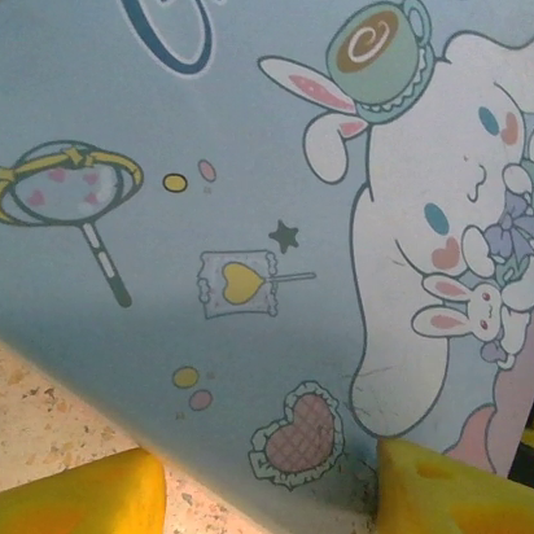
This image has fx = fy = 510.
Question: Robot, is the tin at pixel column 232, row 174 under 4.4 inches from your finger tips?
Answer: Yes.

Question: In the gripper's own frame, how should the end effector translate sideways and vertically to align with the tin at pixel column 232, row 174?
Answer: Left: 0.3 inches and up: 1.9 inches.

